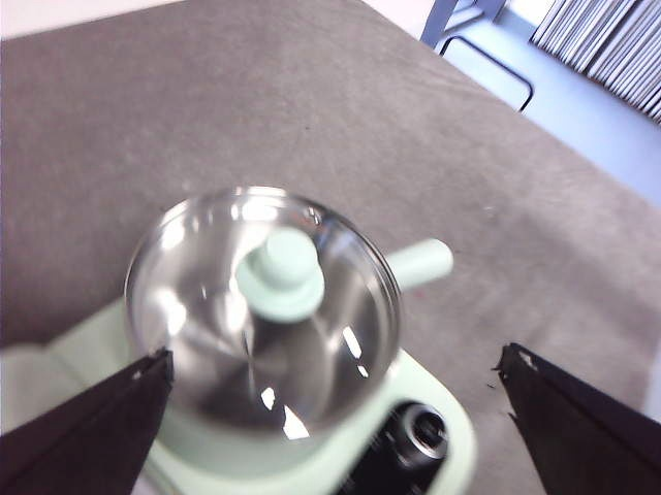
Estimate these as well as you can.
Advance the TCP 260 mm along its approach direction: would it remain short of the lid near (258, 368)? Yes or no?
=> no
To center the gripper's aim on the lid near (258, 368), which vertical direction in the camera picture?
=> In image space, the end effector points at the lid near (258, 368) after moving down.
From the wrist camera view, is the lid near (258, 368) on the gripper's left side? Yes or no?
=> yes
